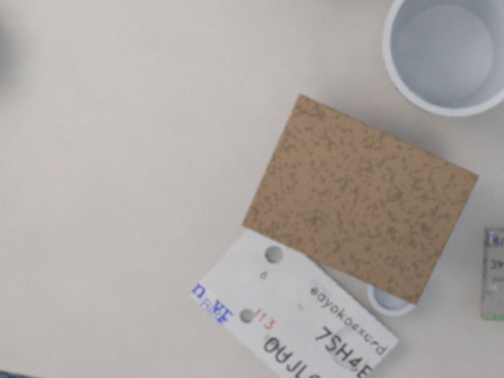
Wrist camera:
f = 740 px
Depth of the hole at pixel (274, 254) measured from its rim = 0.4 inches
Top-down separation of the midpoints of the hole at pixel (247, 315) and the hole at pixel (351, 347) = 3.0 inches
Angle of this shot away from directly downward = 10 degrees
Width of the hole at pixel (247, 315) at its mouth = 0.4 inches
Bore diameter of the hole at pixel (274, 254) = 0.5 inches
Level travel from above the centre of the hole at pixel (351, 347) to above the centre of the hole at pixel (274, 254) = 3.3 inches
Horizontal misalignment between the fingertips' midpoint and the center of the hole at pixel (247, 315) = 3.8 inches
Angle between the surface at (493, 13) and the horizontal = 83 degrees
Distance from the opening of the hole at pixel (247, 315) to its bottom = 0.3 inches
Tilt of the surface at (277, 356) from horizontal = 0 degrees
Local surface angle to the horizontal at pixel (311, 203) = 0 degrees
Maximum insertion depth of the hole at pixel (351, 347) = 0.2 inches
